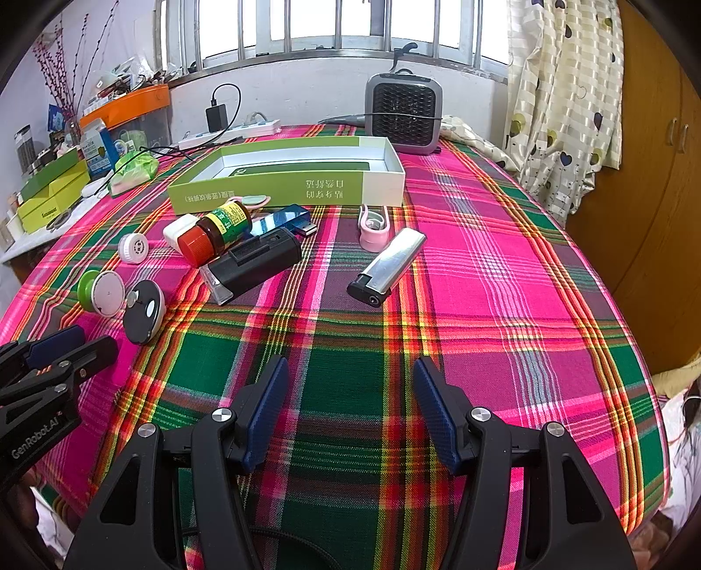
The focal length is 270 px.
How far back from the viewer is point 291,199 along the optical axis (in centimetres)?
23.3

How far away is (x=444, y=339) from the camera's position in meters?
0.136

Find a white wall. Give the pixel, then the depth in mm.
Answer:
[306, 96], 599 mm

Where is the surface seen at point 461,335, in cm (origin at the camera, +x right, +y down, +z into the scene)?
(6.2, 2.3, 13.8)

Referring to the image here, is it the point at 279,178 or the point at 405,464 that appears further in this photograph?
the point at 279,178

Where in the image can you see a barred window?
[332,26]

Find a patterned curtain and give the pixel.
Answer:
(565, 101)

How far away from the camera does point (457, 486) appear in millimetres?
83

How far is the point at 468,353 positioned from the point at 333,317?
76mm

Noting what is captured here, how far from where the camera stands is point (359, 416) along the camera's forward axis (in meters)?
0.108

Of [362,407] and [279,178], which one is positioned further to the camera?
[279,178]

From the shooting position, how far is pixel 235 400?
0.267 feet

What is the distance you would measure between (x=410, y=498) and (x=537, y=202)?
36.6cm

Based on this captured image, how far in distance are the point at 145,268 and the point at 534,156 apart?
87.7cm

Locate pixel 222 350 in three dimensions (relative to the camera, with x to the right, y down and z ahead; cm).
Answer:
(-6.7, 3.0, 13.0)

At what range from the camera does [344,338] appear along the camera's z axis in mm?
138

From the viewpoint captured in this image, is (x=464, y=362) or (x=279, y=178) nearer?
(x=464, y=362)

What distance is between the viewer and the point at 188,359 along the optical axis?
125 mm

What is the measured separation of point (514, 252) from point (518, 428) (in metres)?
0.172

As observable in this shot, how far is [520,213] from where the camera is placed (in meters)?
0.250
